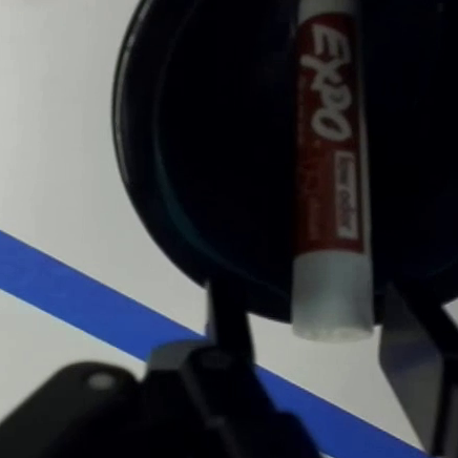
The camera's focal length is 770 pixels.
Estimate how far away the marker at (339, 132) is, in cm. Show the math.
True span ≈ 1.5 cm
Opposite edges: (297, 132), (366, 132)
Apparent span = 366 - 297 = 69 px
Distance from the camera = focal length · true span / apparent span = 770 · 1.5 / 69 = 16.7 cm
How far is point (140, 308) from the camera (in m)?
0.299
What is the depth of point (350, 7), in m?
0.189
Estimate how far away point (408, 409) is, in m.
0.151
